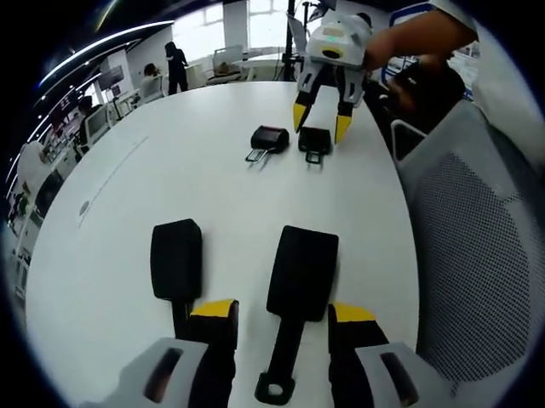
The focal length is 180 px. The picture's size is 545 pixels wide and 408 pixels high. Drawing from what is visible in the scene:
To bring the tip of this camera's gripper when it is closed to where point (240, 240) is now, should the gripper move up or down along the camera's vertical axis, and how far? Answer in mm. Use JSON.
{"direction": "up", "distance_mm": 35}

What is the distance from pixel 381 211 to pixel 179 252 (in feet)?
0.742

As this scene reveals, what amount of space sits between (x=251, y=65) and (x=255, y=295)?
219.6cm

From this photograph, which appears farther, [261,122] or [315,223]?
[261,122]

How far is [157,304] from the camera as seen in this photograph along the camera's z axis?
13.3 cm

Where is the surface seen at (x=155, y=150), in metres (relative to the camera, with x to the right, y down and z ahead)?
(-0.257, -0.138, 0.285)

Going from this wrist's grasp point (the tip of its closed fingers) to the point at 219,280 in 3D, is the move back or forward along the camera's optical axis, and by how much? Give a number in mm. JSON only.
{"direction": "forward", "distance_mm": 37}

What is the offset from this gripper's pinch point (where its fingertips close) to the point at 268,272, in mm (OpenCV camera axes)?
(-15, -9, 43)

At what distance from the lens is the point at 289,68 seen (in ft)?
2.388

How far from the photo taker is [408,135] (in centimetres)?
64.7

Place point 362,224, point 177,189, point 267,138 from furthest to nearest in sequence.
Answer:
point 267,138 > point 177,189 > point 362,224

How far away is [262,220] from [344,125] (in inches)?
7.12

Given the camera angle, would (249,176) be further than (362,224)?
Yes

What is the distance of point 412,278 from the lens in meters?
0.149

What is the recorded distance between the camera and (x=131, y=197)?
0.698 ft

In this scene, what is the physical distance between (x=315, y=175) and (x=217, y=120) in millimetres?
262

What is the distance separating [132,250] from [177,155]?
17.8 centimetres

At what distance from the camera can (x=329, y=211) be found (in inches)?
7.75

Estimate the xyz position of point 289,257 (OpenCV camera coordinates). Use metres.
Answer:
(0.006, 0.031, 0.137)

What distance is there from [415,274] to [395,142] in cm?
71.4

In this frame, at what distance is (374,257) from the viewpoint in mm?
164

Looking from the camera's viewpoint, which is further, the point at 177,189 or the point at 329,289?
the point at 177,189

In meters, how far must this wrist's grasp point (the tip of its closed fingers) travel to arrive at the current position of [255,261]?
0.059

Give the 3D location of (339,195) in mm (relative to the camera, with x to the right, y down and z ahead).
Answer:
(71, -26, 210)

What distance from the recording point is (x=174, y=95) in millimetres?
549

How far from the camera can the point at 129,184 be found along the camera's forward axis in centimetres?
23.0

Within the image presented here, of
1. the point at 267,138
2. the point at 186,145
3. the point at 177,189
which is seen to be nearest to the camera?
the point at 177,189
